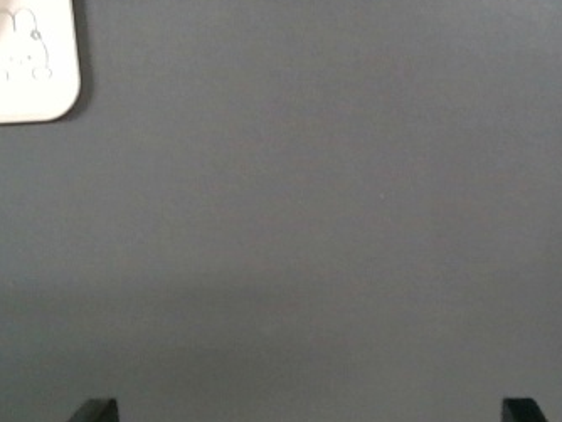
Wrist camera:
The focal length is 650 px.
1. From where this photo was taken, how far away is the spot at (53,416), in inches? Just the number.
25.8
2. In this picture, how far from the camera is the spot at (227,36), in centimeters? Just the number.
56.0
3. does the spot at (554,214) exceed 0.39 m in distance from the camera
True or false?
True
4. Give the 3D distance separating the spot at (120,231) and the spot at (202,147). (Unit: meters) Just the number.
0.111
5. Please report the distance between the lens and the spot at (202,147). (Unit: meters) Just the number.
0.582
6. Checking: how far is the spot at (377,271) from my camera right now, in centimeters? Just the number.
57.9
